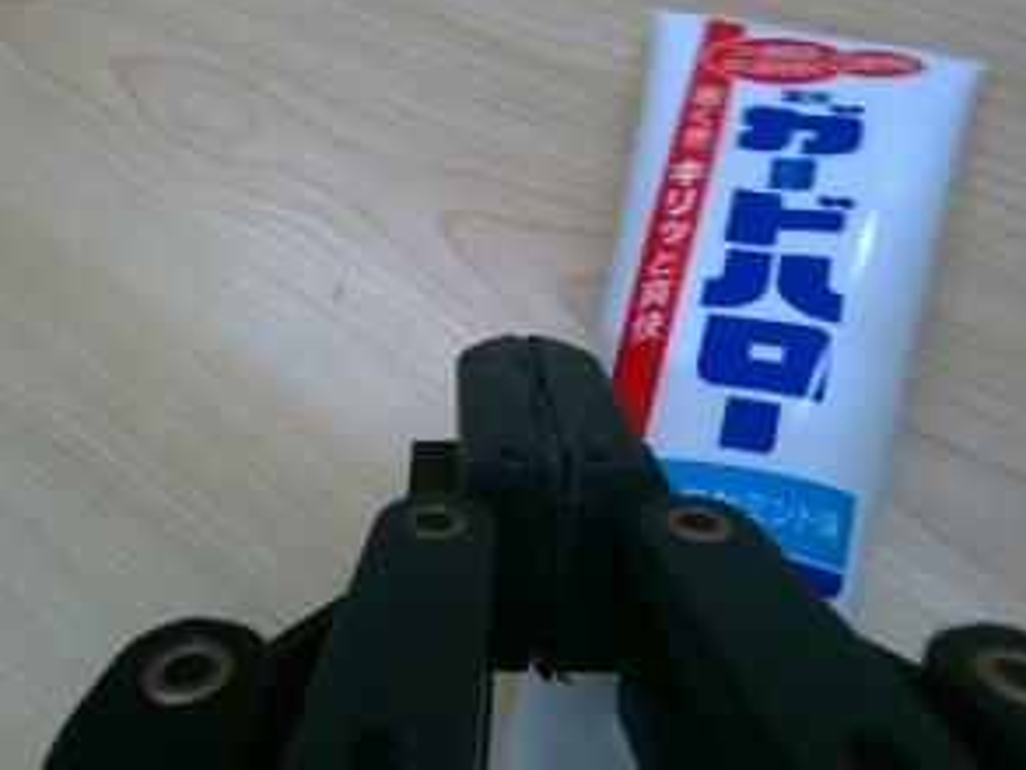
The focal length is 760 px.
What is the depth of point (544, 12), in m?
0.17
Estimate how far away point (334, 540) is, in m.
0.14
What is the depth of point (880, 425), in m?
0.12
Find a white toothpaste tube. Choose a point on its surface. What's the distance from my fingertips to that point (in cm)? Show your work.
Where the fingertips would meet: at (517, 393), depth ≈ 11.2 cm
White toothpaste tube: at (800, 124), depth ≈ 13.3 cm
Ahead = object depth − fingertip depth = 13.3 − 11.2 = 2.1 cm
Right of the fingertips ≈ 5.1 cm
Down from the fingertips ≈ -4.6 cm
Straight-line distance = √(ahead² + right² + down²) = √(2.1² + 5.1² + (-4.6)²) = 7.2 cm
